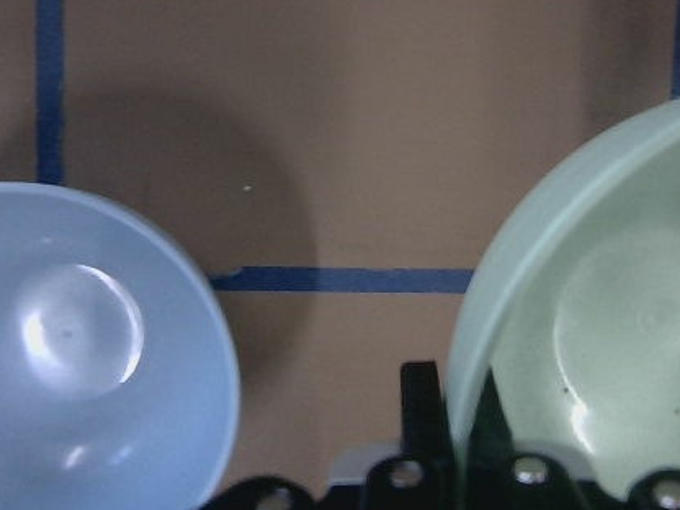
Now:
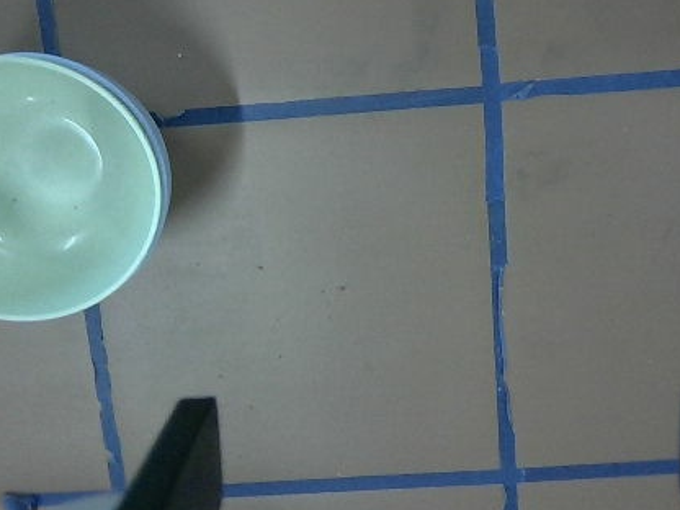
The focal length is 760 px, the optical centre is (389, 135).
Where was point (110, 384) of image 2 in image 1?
out of view
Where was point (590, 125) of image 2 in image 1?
out of view
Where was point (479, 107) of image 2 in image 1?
hidden
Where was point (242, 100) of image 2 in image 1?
[326, 261]
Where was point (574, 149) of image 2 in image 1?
out of view
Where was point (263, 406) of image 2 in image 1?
out of view
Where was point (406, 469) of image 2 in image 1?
out of view
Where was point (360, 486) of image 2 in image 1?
out of view
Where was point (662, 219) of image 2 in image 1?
out of view
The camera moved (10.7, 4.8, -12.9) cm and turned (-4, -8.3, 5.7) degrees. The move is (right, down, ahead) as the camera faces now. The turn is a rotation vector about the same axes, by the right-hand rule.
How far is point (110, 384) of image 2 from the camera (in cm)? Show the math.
Match in image 1: out of view, so can't triangulate
Depth by eye ≈ 46.7 cm
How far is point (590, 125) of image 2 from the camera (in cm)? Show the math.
Match in image 1: out of view, so can't triangulate
Depth by eye ≈ 42.7 cm
